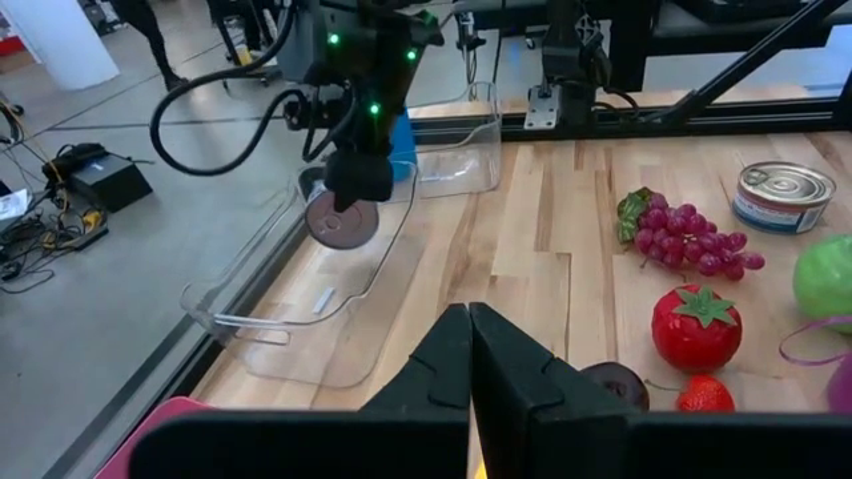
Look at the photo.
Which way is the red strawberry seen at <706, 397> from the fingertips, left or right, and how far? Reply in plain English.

Taken left-right from the claw, the red strawberry seen at <706, 397> is located 192 mm right.

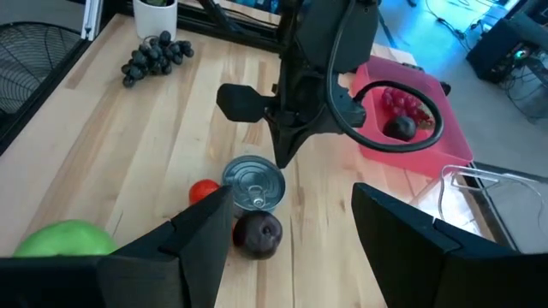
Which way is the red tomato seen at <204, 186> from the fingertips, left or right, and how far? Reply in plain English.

Taken left-right from the claw, the red tomato seen at <204, 186> is located 95 mm left.

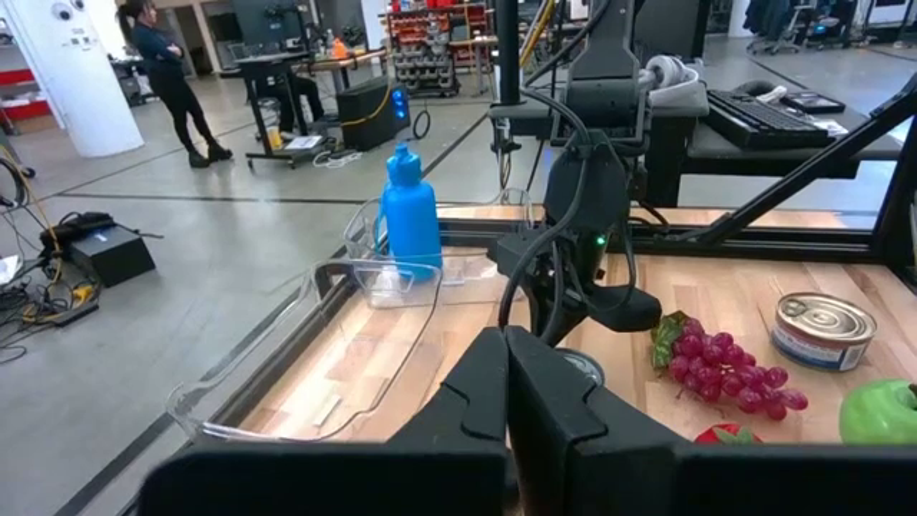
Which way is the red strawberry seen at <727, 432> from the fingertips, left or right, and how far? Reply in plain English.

Taken left-right from the claw, the red strawberry seen at <727, 432> is located 191 mm right.

